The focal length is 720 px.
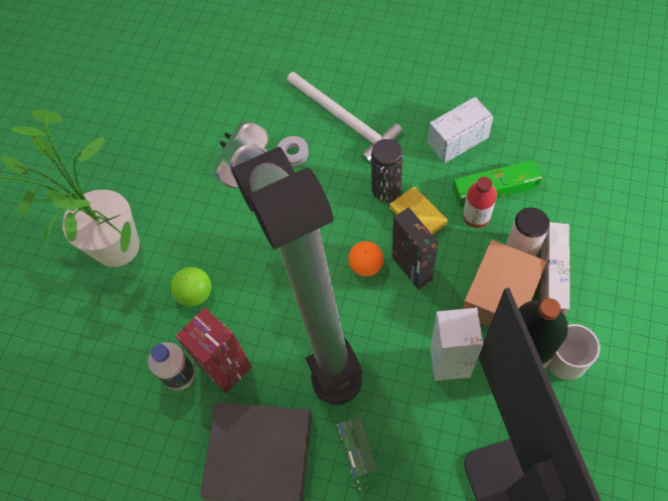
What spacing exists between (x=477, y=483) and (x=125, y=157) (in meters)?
1.025

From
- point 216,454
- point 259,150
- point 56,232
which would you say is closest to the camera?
point 259,150

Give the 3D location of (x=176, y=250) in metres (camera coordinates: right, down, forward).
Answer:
(-0.332, 0.001, 1.518)

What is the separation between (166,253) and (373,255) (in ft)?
1.451

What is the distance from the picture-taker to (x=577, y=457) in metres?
0.911

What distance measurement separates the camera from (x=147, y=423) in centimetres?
135.9

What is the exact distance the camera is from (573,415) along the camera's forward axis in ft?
4.319

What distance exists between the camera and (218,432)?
129.3cm

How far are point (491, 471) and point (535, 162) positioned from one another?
0.674 metres

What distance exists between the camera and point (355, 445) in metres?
1.124

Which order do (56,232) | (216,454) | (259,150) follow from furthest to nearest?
(56,232)
(216,454)
(259,150)

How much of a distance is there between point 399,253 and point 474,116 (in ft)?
1.170

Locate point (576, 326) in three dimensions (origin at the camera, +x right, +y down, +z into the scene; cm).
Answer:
(44.5, 14.0, 130.9)

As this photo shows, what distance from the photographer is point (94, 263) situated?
151.6 cm

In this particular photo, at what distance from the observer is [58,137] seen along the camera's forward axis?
1.667 m

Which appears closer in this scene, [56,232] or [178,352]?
[178,352]

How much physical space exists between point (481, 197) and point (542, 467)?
1.873 feet

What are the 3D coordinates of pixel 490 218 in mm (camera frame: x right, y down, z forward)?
(329, -68, 1496)

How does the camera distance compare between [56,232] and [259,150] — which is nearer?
[259,150]

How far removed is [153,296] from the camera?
147.5cm

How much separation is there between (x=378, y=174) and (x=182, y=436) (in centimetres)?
63.4

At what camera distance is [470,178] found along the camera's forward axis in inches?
59.40
